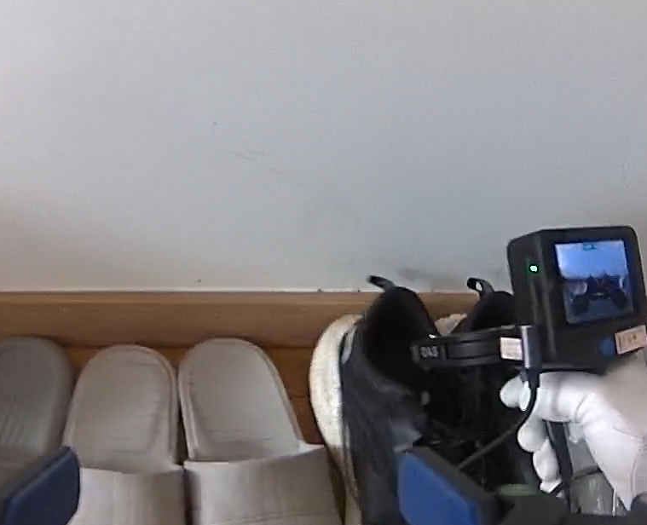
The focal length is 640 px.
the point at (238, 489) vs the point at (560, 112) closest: The point at (238, 489)
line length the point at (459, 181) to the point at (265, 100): 16.1cm
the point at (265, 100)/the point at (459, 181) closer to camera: The point at (265, 100)
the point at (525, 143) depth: 45.7cm
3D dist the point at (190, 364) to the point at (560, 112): 33.6cm
